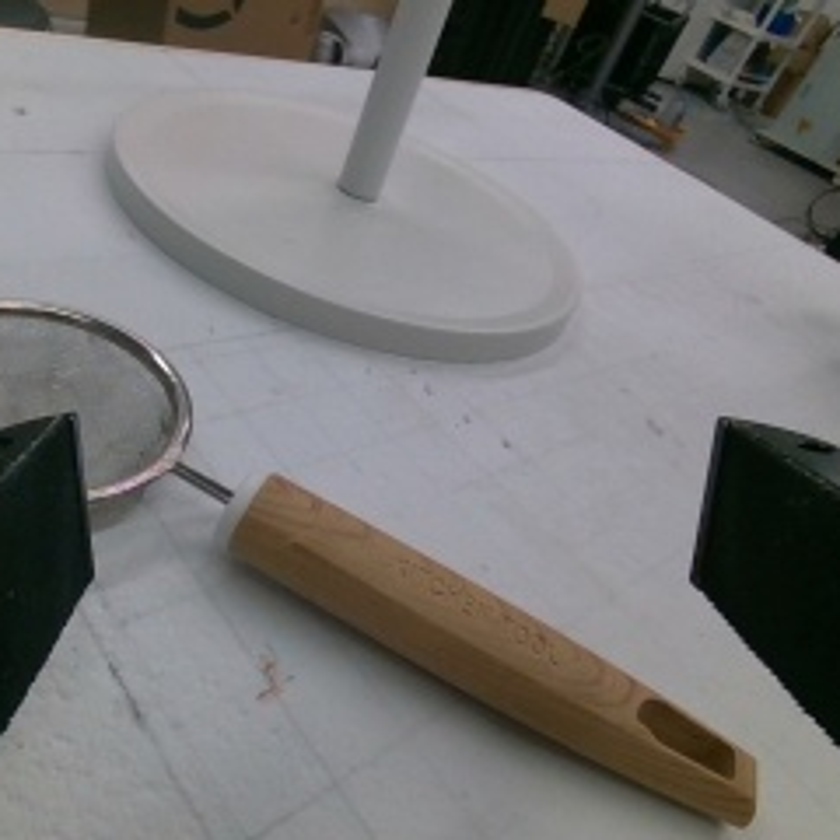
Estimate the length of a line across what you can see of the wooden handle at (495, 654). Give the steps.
Physical span ≈ 2.1 cm
Opposite edges: (472, 695), (520, 610)
Span in the image = √((520 - 472)² + (695 - 610)²) = 98 px
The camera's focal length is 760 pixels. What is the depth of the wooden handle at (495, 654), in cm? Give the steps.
Depth = focal length × physical span / span in the image = 760 × 2.1 / 98 = 16.3 cm
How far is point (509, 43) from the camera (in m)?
2.335
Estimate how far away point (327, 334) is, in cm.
25.6
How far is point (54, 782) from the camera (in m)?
0.125
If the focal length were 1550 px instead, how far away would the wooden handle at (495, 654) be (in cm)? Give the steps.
Depth = focal length × physical span / span in the image = 1550 × 2.1 / 98 = 33.2 cm
